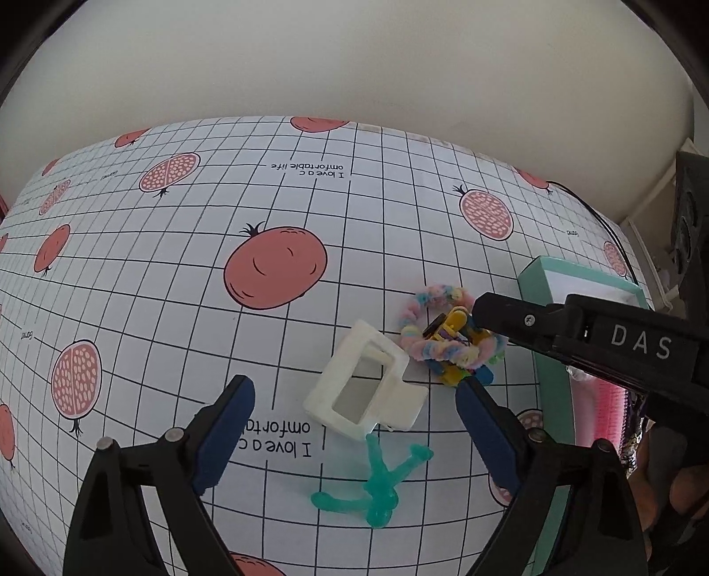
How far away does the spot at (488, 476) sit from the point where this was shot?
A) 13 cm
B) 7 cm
A
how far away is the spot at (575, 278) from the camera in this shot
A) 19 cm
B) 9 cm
A
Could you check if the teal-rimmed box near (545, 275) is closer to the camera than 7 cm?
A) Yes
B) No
B
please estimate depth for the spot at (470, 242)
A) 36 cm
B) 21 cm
B
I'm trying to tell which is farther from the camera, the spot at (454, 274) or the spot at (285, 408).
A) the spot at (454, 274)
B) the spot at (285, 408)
A
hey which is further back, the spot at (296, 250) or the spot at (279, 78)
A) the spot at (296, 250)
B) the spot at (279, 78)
B
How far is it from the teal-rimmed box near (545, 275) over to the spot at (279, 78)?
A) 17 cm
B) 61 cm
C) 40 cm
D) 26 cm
C
